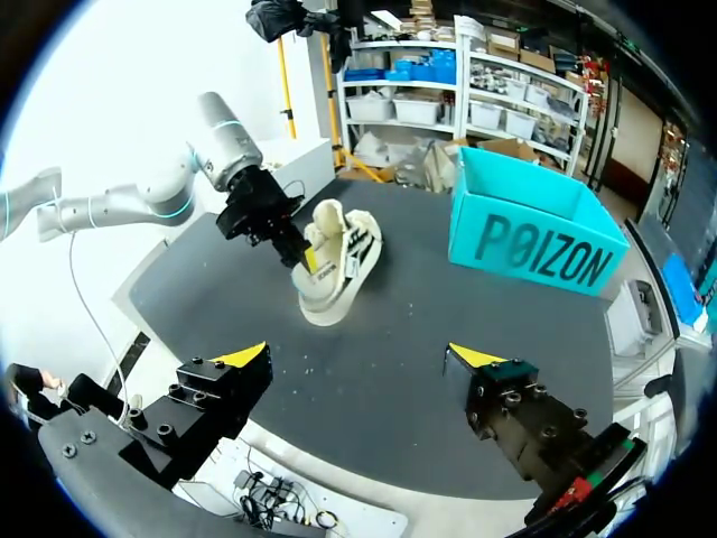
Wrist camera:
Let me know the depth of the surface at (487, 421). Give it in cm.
6.3 centimeters
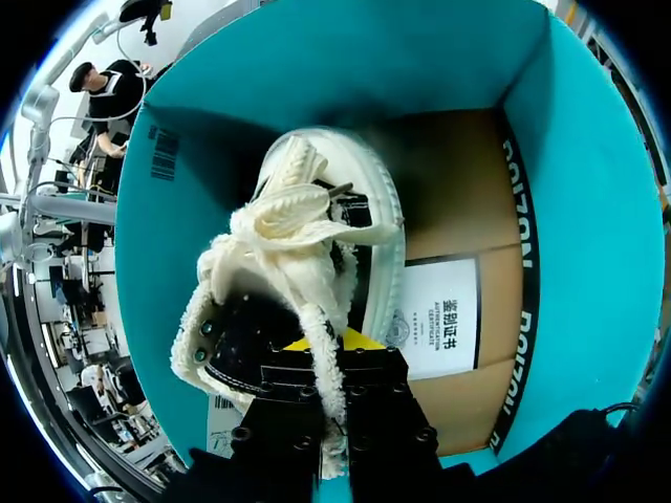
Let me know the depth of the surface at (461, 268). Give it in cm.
16.9 centimeters
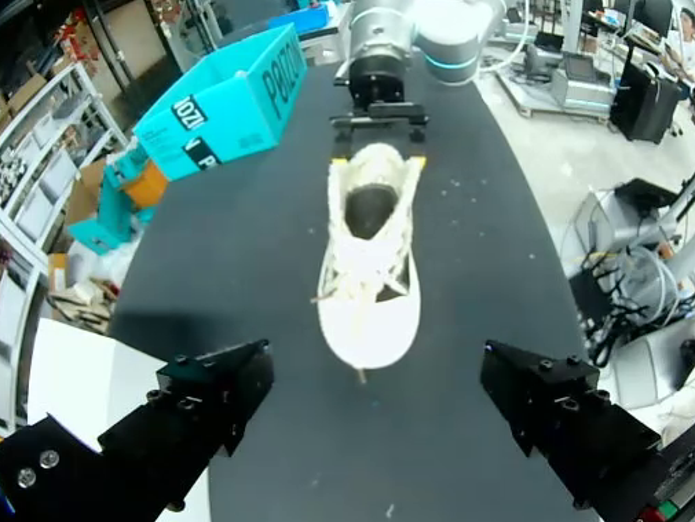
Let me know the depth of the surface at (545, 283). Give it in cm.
26.0 centimeters
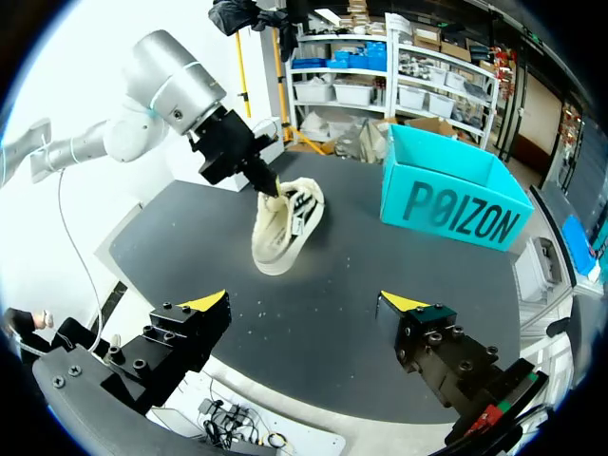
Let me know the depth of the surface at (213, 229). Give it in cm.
46.7 centimeters
